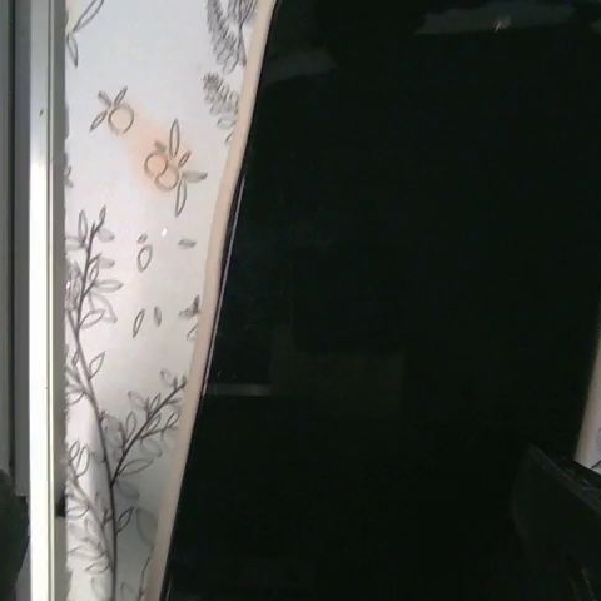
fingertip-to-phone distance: 3.0in.
